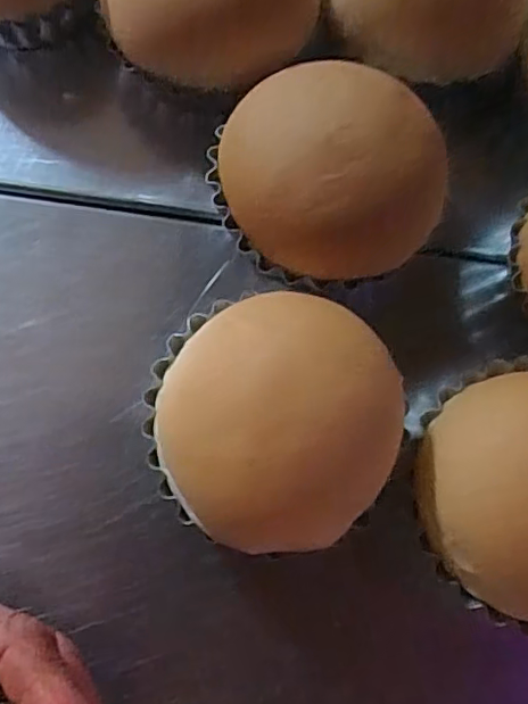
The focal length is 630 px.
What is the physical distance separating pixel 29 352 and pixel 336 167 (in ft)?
0.500

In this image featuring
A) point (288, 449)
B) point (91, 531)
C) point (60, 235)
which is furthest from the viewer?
point (60, 235)

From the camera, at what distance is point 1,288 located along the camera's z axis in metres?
0.280

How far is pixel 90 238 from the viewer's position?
287 mm

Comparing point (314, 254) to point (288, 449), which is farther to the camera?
point (314, 254)

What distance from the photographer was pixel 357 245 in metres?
0.242

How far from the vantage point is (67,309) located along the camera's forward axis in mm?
280

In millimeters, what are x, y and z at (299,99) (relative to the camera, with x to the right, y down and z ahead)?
(14, -96, 239)

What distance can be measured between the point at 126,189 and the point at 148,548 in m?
0.160

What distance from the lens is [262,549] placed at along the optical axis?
0.228m

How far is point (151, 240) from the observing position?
0.946ft

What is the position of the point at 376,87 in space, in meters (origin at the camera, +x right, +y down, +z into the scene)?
(0.043, -0.102, 0.242)

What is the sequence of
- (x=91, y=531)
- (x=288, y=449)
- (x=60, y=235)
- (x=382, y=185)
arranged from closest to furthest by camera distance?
(x=288, y=449)
(x=382, y=185)
(x=91, y=531)
(x=60, y=235)

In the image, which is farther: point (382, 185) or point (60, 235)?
point (60, 235)

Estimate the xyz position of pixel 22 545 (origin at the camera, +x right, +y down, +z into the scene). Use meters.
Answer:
(-0.097, 0.077, 0.251)

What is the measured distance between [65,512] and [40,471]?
0.021 metres

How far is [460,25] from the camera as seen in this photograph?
281 mm

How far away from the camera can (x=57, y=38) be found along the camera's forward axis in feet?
0.954

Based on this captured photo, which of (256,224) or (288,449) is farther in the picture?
(256,224)

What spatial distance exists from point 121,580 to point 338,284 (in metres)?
0.148

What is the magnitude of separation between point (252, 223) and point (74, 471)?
0.416 feet

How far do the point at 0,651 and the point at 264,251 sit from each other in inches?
6.40

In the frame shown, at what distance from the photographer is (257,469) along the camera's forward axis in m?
0.208
